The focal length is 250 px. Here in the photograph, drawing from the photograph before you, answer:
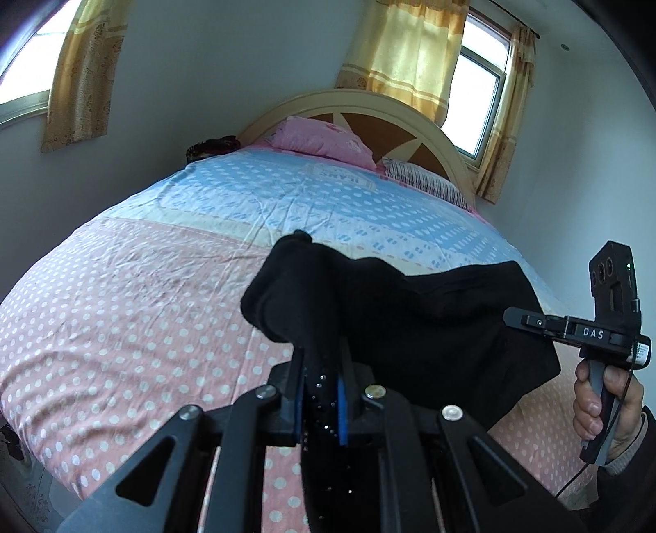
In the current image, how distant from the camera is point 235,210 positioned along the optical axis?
1.637ft

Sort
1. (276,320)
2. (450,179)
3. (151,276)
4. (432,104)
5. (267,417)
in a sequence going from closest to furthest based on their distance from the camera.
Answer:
(267,417) → (276,320) → (151,276) → (432,104) → (450,179)

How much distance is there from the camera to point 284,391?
0.269ft

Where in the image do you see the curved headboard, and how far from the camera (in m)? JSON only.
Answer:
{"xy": [369, 107], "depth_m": 1.440}

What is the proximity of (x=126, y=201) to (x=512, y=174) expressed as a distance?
8.336 feet

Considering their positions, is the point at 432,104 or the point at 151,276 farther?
the point at 432,104

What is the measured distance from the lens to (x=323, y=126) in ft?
4.136

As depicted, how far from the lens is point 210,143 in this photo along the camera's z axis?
1314 millimetres

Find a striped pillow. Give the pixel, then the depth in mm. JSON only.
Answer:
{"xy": [427, 183], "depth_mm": 1424}

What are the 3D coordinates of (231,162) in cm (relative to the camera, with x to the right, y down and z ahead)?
(-34.1, -45.4, 85.0)

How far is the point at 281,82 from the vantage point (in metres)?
1.392

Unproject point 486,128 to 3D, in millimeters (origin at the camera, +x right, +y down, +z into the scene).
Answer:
(1394, -1277, 1485)

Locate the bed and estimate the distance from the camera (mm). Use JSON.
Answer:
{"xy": [123, 328], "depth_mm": 205}

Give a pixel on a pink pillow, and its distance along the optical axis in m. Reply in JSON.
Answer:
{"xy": [324, 140], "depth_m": 1.240}

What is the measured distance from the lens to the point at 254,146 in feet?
4.152

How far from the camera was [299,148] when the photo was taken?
1.241 metres

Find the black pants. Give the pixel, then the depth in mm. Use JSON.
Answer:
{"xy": [410, 328], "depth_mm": 162}

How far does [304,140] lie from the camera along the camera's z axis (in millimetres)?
1230

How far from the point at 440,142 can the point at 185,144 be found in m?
2.001

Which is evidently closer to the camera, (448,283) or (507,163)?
(448,283)

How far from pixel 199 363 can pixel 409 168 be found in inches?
65.11

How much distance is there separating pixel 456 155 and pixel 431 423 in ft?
6.806
